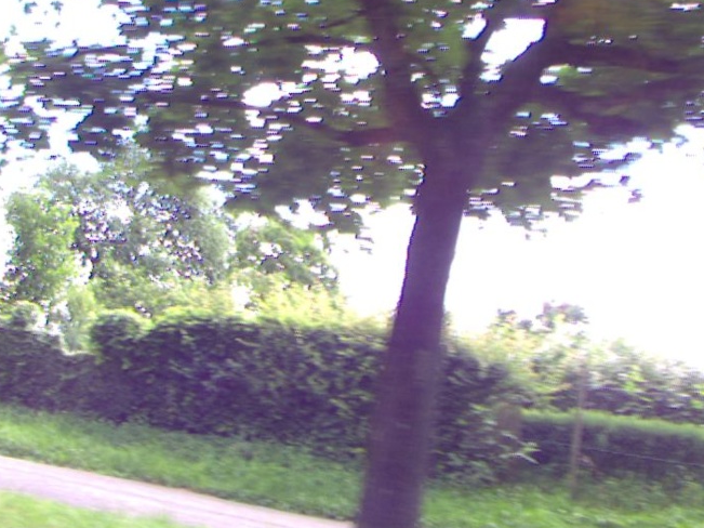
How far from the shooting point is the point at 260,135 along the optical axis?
7662mm

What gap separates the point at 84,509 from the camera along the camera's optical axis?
375 inches

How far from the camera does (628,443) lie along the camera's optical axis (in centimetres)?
1372

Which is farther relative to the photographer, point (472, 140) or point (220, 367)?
point (220, 367)

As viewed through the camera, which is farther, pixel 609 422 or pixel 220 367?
pixel 220 367

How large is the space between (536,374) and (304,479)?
170 inches

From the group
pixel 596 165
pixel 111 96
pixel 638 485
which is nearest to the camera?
pixel 596 165

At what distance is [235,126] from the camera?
7.81 meters

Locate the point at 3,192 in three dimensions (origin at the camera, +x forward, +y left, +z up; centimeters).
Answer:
(739, 246, 50)

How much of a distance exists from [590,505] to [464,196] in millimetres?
7756

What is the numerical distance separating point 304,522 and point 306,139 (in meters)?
5.98

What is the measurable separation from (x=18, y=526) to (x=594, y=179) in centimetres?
460

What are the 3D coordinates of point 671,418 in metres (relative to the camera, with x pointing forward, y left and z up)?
(15.16, -4.37, -2.06)

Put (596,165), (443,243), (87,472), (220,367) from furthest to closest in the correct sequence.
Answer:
(220,367) > (87,472) > (596,165) > (443,243)

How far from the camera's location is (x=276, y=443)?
610 inches

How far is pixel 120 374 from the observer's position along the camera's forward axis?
671 inches

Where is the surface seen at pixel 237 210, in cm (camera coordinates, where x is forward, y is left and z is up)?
(782, 84, 38)

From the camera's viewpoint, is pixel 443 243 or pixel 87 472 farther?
pixel 87 472

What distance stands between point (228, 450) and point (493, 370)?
403 cm

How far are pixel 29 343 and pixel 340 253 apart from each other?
11.2 metres

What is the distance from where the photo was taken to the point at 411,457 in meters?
6.39

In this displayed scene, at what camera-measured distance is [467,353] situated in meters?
14.2

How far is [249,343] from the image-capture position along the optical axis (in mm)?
16036
